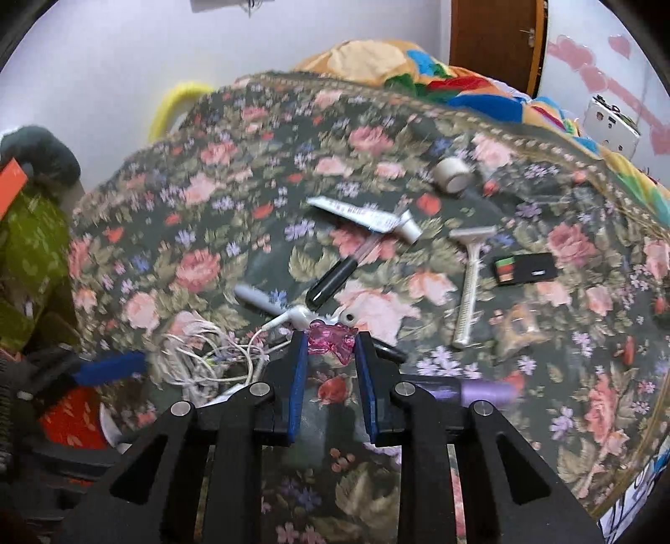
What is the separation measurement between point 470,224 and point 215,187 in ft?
0.986

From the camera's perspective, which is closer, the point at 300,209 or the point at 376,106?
the point at 300,209

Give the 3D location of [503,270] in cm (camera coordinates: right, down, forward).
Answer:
(14.5, -0.5, 17.6)

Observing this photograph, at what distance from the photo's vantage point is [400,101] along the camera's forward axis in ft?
1.002

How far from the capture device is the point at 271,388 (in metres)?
0.074

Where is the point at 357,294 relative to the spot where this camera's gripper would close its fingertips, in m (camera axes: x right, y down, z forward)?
(0.021, -0.024, 0.058)

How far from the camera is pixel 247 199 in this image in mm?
275

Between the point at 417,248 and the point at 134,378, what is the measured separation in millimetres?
264

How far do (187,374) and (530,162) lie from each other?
1.332ft

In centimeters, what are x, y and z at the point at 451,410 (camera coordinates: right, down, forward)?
(3.9, 4.3, 6.7)

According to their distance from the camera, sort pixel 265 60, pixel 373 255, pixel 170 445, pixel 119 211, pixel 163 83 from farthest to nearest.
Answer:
pixel 265 60, pixel 163 83, pixel 119 211, pixel 373 255, pixel 170 445

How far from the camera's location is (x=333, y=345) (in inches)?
4.70

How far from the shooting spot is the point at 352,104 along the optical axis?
12.75 inches

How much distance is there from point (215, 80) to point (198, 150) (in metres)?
0.864

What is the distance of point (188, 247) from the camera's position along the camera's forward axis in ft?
0.789

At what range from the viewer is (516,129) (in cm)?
23.5

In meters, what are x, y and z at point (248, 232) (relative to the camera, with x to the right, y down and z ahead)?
(-0.076, -0.043, 0.240)

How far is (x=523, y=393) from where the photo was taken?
0.413 feet

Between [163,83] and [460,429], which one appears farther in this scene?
[163,83]

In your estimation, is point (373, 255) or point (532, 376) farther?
point (373, 255)

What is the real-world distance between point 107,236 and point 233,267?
8.56 inches

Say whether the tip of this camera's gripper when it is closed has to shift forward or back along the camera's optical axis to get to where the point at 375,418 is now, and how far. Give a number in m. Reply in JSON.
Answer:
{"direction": "back", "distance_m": 0.064}

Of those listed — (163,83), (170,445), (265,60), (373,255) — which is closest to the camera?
(170,445)

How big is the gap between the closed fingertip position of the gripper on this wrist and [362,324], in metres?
0.050

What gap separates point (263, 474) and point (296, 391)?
0.315 feet

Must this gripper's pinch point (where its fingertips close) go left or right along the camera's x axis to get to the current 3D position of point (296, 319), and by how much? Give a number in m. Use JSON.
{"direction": "left", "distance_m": 0.022}

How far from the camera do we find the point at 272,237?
0.758 feet
